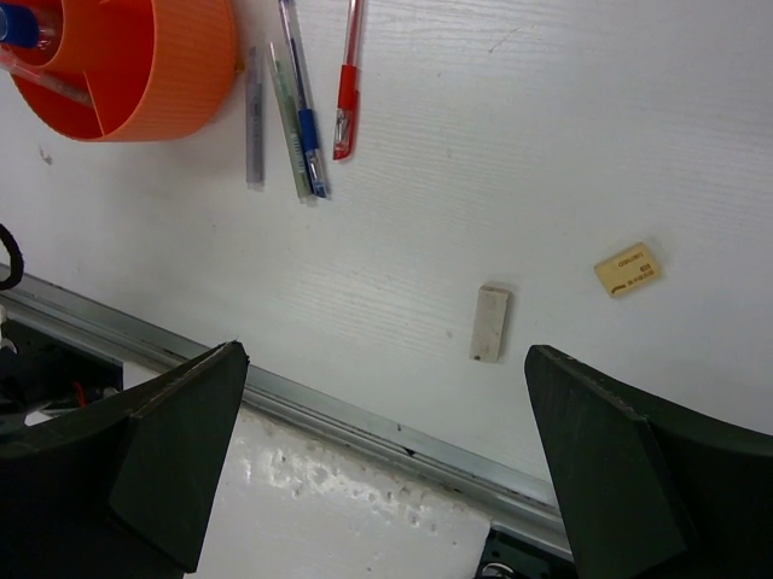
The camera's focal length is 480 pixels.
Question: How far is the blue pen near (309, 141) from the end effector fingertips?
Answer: About 9.7 in

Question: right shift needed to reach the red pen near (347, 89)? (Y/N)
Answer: N

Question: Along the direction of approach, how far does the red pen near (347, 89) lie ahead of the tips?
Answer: About 9.4 in

